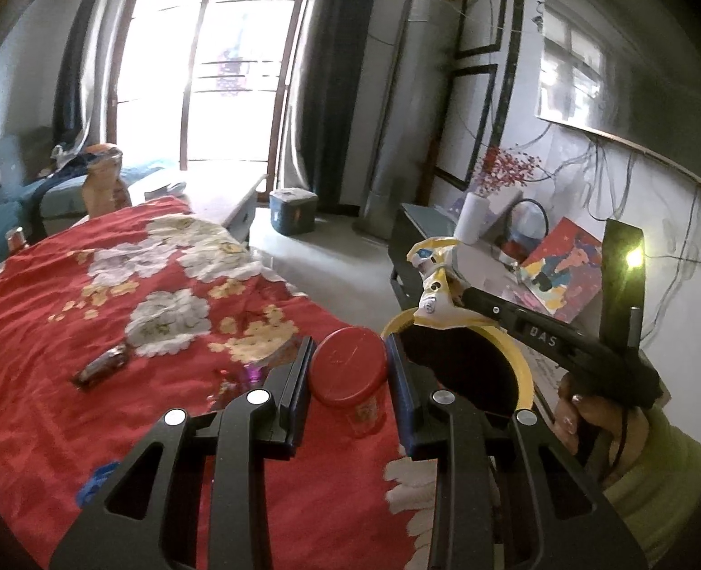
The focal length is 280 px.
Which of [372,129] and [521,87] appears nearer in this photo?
[521,87]

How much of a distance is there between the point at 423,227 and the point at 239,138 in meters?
1.772

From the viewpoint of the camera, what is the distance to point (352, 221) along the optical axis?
2.144 m

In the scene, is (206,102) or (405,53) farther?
(206,102)

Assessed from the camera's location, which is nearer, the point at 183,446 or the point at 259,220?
the point at 183,446

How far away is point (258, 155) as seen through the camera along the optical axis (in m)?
2.060

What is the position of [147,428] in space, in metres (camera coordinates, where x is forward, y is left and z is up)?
(0.168, 0.174, -0.125)

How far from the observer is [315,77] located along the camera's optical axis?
4.698 ft

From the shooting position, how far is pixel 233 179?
51.22 inches

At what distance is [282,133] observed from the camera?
75.77 inches

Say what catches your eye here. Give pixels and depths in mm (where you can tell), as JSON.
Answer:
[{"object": "red can", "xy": [349, 376], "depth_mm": 92}, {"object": "dark wrapper", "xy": [101, 367]}, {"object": "blue box", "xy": [294, 211], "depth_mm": 1699}, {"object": "yellow-rimmed bin", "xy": [524, 376], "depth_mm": 385}, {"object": "red flowered cloth", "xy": [155, 402], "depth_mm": 191}]

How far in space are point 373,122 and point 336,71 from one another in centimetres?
47.6

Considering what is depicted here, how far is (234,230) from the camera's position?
1.067 metres

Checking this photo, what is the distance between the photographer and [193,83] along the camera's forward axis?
1558 mm

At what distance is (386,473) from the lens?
183mm

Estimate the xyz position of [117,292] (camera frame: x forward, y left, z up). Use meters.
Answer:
(0.280, 0.315, -0.011)

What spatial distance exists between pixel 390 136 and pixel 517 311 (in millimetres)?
1728

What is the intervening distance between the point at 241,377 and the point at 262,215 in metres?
1.952
